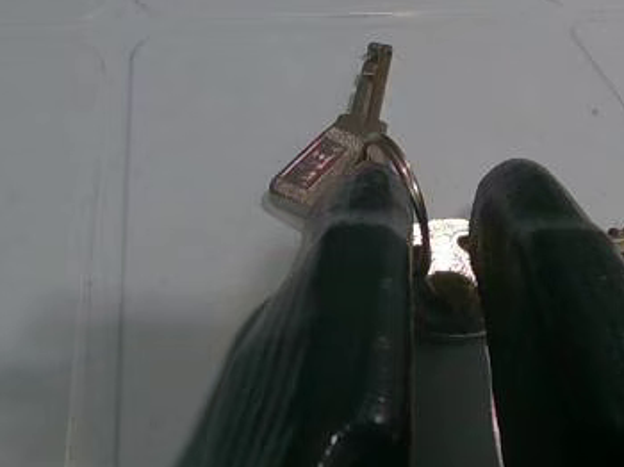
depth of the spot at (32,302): 102 mm
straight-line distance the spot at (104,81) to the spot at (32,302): 49 mm
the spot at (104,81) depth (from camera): 135 mm
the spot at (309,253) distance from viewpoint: 90 mm
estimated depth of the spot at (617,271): 71 mm
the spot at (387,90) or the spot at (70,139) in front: the spot at (70,139)
